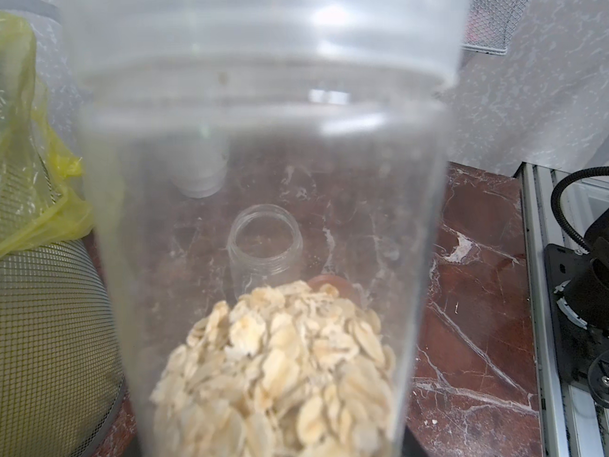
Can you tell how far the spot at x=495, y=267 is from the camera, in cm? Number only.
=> 45.9
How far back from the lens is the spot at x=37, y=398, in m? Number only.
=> 0.195
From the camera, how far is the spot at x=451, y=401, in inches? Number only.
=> 13.0
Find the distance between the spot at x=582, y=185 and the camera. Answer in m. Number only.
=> 0.605
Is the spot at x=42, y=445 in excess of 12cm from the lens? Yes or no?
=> Yes.
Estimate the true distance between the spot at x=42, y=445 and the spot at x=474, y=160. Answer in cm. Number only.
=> 75.7
